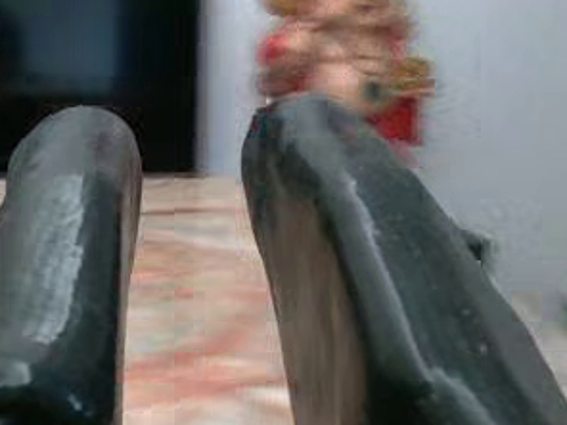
The point at x=336, y=92 lies at roughly fifty-four inches from the camera.
Of the pair the point at x=282, y=123 and the point at x=374, y=71, the one farther out is the point at x=374, y=71.
The 3D distance between the point at x=336, y=92 and the point at x=177, y=362 comes to thirty-eight inches.
The distance from the camera to the point at x=205, y=368 is eighteen inches.
Relative to the camera, the point at x=192, y=282 sits at a depth of twenty-four inches.
